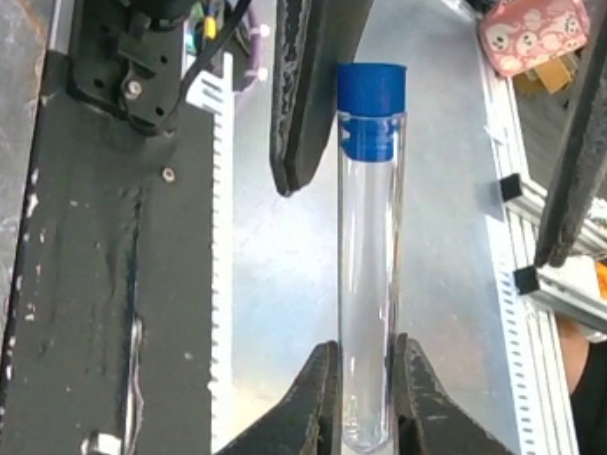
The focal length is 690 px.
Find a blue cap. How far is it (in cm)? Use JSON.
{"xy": [371, 88], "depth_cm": 12.0}
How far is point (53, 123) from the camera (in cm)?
37.1
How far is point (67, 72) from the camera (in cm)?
38.6
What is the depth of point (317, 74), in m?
0.115
